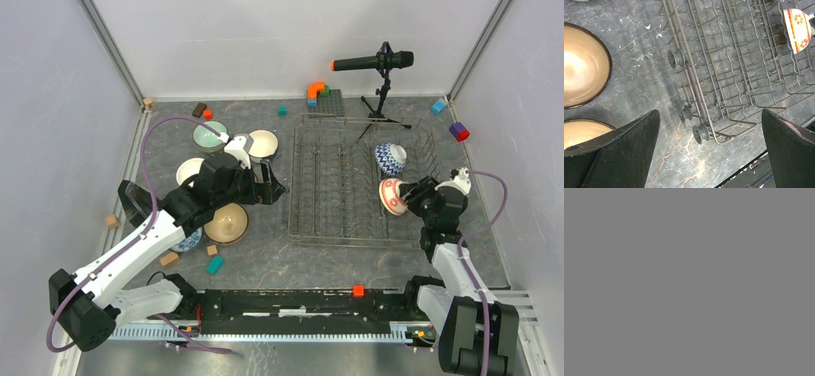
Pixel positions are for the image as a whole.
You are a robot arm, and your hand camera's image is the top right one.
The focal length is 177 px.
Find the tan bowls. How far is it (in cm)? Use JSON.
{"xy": [571, 64], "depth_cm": 26.2}
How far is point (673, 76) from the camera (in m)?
0.344
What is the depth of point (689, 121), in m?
0.353
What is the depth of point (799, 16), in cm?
39.1
